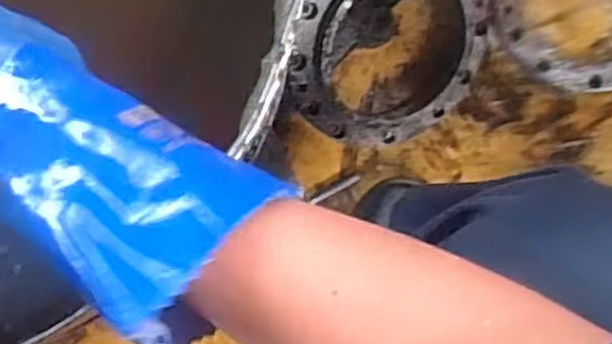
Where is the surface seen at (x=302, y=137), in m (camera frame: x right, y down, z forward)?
(-0.008, -0.035, 0.820)

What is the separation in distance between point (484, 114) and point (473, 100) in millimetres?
19

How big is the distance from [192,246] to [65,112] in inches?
2.94

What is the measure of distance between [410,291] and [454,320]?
0.017 meters

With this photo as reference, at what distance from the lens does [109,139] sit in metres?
0.269

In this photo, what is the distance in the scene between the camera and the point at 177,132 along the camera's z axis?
0.288 metres

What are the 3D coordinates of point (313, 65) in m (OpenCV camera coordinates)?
(0.003, -0.099, 0.734)

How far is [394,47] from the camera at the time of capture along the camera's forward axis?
0.836 m

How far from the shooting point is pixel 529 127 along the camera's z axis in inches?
33.23

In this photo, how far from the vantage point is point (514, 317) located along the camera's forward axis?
9.74 inches

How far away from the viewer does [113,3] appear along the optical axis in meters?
0.468

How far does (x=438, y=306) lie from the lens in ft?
0.822

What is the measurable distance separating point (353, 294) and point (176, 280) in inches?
2.36

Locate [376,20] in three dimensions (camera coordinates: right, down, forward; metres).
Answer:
(0.068, -0.157, 0.837)

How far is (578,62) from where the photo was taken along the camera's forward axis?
2.746ft

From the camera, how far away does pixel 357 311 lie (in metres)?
0.254

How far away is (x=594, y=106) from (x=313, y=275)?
0.664 metres
